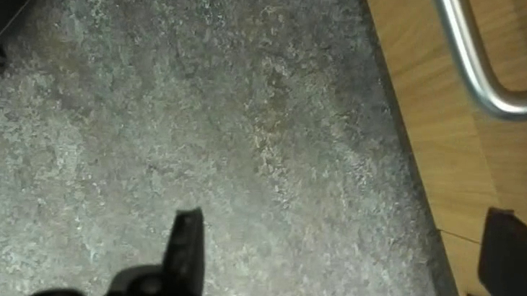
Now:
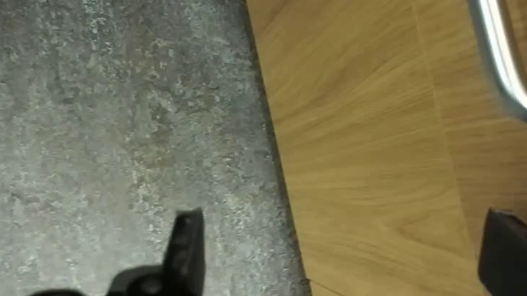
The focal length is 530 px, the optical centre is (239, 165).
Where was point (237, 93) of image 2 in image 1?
[349, 50]
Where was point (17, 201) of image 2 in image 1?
[154, 172]
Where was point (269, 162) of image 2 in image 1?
[387, 116]
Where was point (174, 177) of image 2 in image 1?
[294, 139]
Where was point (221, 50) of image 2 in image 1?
[330, 9]
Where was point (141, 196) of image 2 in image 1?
[265, 159]
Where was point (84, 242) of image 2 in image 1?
[216, 205]
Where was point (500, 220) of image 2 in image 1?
on the gripper
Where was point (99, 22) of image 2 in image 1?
out of view
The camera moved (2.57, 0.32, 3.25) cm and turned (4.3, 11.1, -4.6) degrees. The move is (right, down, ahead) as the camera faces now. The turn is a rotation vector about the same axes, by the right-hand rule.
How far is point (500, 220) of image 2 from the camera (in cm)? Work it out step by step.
Same point in image 1: it moves with the camera, so can't triangulate
Depth ≈ 15.0 cm
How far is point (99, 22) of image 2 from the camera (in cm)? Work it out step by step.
Same point in image 1: out of view, so can't triangulate
Depth ≈ 85.1 cm
